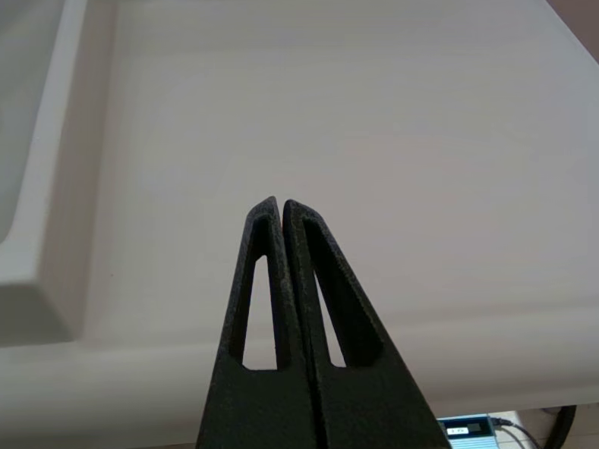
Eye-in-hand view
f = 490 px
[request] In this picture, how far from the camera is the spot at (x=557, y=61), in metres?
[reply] About 0.391m.
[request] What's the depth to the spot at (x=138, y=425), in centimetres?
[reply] Estimated at 22.1cm.
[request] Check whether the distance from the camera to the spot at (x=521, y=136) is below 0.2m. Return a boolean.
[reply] False
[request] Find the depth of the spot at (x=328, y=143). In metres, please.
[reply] 0.323m from the camera.
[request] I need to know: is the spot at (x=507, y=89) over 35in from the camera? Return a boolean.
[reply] False
